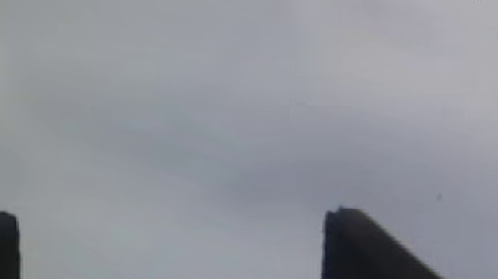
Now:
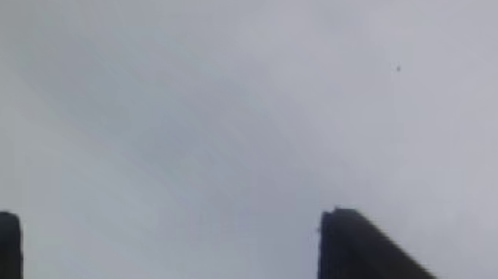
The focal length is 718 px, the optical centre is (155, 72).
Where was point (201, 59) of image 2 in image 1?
[248, 47]
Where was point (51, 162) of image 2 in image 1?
[125, 200]
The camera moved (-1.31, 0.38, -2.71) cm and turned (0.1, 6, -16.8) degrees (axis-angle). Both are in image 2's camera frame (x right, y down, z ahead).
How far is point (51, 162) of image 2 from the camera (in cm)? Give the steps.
Same point in image 1: (125, 200)
Lens distortion: small
Without the rotation = (125, 200) rotated by (-0.1, -6, 16.8) degrees = (14, 178)
Shift in x = 14 − 51 = -37 px
Pixels from centre = 14 − 155 = -141 px
Depth = (focal length × move right − pixels from centre × move ahead) / shift = (718 × (-1.31) − (-141) × (-2.71)) / (-37) = (-940.58 − 382.11) / (-37) = -1322.69 / (-37) = 35.7 cm
